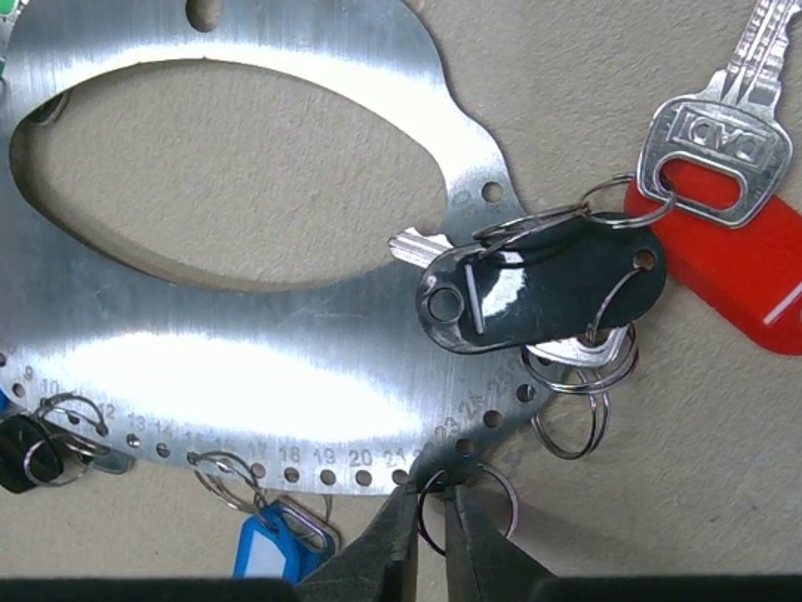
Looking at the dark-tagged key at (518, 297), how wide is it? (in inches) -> 0.8 inches
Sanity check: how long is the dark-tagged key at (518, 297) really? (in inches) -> 2.0 inches
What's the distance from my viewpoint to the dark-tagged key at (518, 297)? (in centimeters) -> 12.5 centimeters
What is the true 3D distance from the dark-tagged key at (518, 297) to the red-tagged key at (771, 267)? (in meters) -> 0.047 meters
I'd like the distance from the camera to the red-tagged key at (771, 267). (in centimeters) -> 11.9 centimeters
